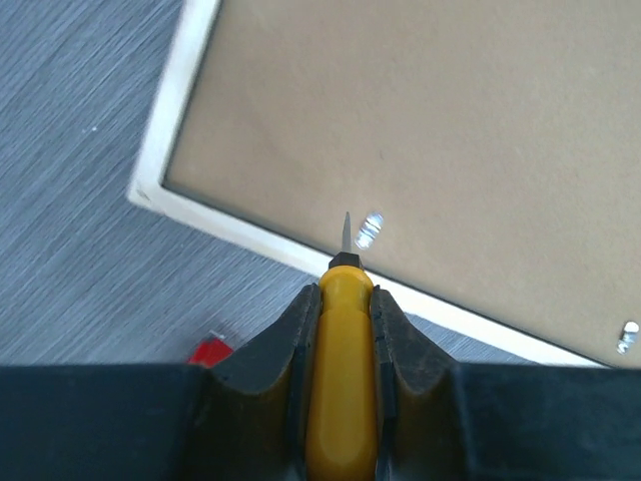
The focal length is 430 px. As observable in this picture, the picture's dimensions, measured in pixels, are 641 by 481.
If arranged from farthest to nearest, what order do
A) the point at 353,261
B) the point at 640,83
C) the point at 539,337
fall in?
the point at 539,337 > the point at 640,83 > the point at 353,261

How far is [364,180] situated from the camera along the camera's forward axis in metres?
0.255

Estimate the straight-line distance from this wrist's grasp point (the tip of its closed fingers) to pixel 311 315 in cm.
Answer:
3.9

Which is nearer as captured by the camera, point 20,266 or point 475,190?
point 475,190

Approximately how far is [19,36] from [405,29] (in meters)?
0.212

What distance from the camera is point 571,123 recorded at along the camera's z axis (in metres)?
0.239

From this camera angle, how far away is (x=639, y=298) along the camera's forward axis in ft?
0.867

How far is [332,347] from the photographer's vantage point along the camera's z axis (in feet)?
0.304

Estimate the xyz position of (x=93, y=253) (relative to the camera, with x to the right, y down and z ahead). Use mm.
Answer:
(-141, 8, 280)

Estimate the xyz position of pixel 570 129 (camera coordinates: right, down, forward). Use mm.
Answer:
(144, -64, 240)

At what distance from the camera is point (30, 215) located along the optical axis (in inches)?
10.81

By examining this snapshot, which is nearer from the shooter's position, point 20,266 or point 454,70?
point 454,70

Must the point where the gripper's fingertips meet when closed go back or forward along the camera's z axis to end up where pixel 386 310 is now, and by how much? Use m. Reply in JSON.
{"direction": "back", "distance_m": 0.038}

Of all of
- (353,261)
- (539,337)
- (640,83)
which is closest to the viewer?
(353,261)

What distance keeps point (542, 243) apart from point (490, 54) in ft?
0.379

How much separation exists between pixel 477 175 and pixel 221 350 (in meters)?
0.195

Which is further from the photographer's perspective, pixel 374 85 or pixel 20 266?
pixel 20 266

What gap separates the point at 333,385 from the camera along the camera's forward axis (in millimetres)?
67

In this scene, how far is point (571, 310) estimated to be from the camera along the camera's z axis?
268 mm

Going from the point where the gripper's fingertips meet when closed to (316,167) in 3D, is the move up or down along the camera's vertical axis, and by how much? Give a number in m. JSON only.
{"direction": "up", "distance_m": 0.062}

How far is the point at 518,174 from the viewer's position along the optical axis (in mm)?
248

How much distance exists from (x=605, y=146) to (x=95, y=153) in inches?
11.80

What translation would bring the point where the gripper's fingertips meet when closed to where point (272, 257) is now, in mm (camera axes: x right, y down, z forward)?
(-37, -9, 122)

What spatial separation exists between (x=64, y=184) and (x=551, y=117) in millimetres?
289

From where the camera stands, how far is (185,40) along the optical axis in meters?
0.237

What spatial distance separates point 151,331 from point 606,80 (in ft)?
1.038

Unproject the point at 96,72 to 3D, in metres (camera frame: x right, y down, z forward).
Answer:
(-0.126, -0.094, 0.251)
